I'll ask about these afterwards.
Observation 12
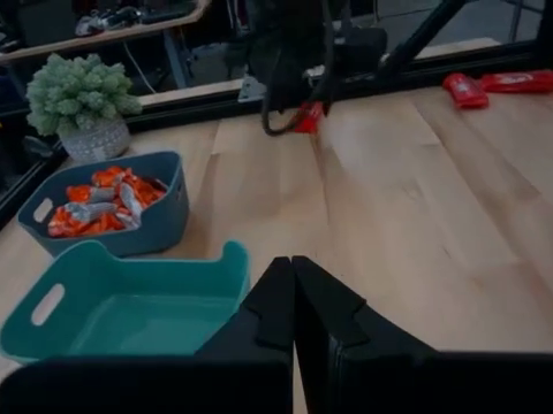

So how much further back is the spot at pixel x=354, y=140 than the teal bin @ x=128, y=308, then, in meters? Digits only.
0.170
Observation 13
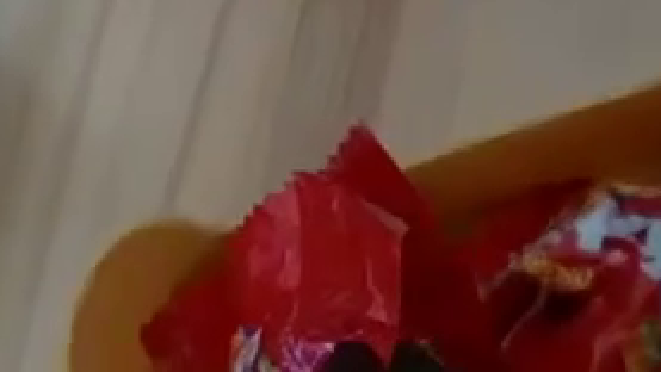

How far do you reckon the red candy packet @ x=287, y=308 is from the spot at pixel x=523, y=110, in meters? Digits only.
0.093
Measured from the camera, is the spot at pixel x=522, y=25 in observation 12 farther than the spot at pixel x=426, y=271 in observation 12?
Yes
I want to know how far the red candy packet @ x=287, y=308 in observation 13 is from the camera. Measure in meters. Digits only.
0.121
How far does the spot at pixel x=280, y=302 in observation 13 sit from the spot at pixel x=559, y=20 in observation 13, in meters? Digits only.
0.111
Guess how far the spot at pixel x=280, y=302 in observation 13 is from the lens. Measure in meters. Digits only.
0.123
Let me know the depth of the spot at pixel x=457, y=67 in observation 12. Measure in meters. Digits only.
0.555
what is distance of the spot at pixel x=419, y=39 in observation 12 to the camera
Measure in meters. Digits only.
0.529
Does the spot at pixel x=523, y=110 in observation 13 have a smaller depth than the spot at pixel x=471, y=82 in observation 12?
Yes
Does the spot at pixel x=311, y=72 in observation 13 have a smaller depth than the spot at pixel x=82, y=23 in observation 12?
Yes
